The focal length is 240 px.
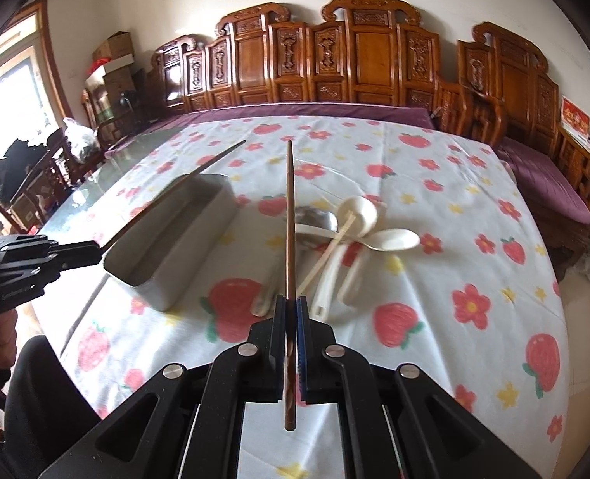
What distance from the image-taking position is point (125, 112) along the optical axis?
4.470 ft

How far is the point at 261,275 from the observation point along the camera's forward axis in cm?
27.2

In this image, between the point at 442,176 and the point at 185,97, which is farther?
the point at 185,97

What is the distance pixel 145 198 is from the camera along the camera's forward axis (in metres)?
0.441

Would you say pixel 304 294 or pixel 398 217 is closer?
pixel 304 294

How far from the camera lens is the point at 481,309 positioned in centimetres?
20.0

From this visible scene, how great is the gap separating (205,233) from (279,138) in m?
0.352

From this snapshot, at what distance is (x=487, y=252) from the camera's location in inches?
9.81

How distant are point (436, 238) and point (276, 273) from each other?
0.697 feet

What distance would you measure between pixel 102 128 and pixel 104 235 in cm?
156.5

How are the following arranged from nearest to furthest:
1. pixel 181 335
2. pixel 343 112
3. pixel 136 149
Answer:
pixel 181 335, pixel 136 149, pixel 343 112

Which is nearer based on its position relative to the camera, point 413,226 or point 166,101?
point 413,226

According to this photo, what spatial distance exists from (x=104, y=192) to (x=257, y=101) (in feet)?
3.504

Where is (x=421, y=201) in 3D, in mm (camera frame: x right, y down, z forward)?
(196, -60, 331)

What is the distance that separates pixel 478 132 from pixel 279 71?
106.3cm

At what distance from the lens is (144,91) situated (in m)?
1.456

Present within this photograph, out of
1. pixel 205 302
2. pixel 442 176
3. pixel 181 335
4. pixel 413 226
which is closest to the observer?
pixel 181 335

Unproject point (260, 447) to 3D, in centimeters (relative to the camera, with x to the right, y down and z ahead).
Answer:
(-2.8, 17.6, 14.3)

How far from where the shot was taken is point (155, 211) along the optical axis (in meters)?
0.330

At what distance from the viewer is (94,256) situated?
6.04 inches

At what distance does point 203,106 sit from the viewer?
1399 mm

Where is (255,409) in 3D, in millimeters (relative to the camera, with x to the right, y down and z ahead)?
(-35, 149, 170)

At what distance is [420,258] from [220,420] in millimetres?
274
